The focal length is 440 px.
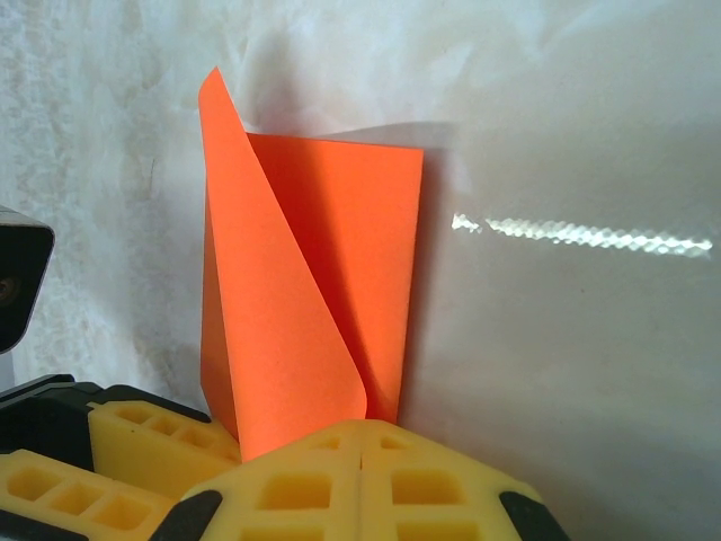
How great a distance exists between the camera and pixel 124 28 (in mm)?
182

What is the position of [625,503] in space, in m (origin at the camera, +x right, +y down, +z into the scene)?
(0.041, 0.035, 0.067)

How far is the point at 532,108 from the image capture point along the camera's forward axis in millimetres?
71

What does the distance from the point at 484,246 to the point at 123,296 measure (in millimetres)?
199

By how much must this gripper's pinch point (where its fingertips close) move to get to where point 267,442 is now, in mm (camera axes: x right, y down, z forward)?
(-23, 4, 11)

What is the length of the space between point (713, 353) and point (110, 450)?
0.492 ft

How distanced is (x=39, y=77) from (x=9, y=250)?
9.91 inches

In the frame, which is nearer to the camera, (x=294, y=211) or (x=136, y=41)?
(x=294, y=211)

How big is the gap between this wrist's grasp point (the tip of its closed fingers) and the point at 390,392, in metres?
0.012

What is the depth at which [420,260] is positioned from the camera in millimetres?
89

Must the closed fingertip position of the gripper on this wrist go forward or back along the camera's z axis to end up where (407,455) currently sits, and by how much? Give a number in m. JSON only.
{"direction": "back", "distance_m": 0.020}

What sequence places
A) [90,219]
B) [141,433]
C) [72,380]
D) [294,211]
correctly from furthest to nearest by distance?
[90,219]
[72,380]
[141,433]
[294,211]

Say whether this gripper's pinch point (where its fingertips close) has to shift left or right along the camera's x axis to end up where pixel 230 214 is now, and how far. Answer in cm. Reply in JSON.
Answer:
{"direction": "left", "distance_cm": 3.1}

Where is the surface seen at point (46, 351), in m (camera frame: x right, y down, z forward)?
(-0.271, 0.065, 0.377)

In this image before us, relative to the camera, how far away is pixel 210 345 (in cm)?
15.5

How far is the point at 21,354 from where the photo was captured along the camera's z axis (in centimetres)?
47.5

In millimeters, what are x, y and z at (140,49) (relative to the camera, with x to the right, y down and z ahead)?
(-87, -89, 173)

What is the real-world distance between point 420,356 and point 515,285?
1.03 inches

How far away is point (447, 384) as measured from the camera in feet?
0.289

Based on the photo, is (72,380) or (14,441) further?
(72,380)

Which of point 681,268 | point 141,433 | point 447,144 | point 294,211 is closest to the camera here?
point 681,268

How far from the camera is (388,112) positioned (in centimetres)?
9.1

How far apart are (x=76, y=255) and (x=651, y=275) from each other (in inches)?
12.12

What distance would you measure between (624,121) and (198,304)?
0.142 metres

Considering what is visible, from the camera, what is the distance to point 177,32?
150 millimetres

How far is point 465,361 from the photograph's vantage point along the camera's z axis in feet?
0.277
